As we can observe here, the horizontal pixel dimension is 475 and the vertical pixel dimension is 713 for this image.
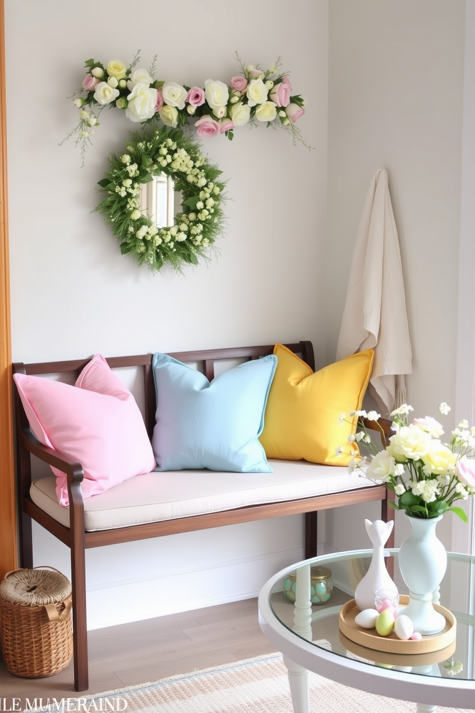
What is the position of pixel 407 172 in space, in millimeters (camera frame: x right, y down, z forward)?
(688, -747, 2955)

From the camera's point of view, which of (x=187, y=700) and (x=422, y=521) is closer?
(x=422, y=521)

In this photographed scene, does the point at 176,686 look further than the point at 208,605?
No

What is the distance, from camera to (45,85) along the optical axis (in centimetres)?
275

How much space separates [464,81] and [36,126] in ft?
5.22

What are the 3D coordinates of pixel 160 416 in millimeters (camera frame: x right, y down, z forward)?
(-308, 238, 2904)

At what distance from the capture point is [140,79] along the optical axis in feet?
9.14

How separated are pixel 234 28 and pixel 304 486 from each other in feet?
6.41

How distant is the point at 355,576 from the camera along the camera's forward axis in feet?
6.52

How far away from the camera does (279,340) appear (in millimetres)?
3373

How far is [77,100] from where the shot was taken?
2.74m

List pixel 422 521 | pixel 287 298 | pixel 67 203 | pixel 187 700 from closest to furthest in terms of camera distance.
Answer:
1. pixel 422 521
2. pixel 187 700
3. pixel 67 203
4. pixel 287 298

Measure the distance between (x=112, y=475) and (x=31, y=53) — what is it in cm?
159

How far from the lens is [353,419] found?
2.94m

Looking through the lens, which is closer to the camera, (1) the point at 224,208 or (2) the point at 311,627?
(2) the point at 311,627

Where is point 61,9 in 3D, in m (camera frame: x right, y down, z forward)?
(-0.67, -1.32, 2.77)

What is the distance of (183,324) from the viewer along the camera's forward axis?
3.12 metres

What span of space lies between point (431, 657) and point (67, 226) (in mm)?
2012

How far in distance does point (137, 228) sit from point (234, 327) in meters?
0.65

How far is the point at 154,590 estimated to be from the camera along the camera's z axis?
3.03 meters

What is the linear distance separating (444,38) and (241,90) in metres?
0.82

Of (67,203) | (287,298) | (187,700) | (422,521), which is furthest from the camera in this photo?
(287,298)

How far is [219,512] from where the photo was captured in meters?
2.56
